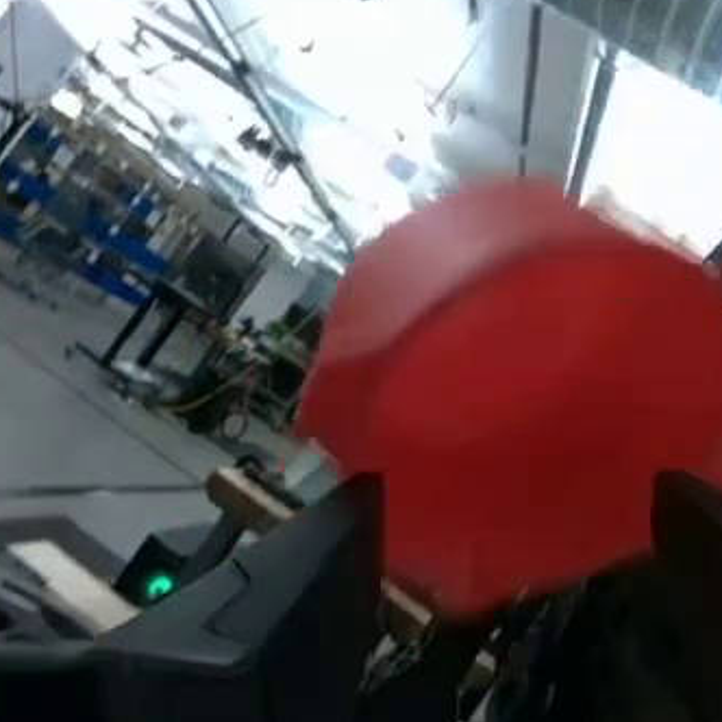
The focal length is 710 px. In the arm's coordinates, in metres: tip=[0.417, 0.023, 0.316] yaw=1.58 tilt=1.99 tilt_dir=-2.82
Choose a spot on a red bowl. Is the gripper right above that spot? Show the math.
Red bowl: pixel (523, 377)
Where the gripper would land: (528, 504)
Gap right in the picture ≈ -0.012 m
Gap up in the picture ≈ 0.006 m
Picture right, in the arm's axes = (cos(yaw), sin(yaw)) = (cos(1.58), sin(1.58)) = (-0.009, 1.000)
Picture up, in the arm's axes = (-sin(yaw), cos(yaw)) = (-1.000, -0.009)
Move = gap right * picture right + gap up * picture up = -0.012 * (-0.009, 1.000) + 0.006 * (-1.000, -0.009) = (-0.006, -0.012) m
Target = tip + move = (0.417, 0.023) + (-0.006, -0.012) = (0.411, 0.011) m
Length of the move = sqrt((-0.006)^2 + (-0.012)^2) = 0.013 m
Lined up (within 0.02 m)? 0.013 < 0.02, so yes
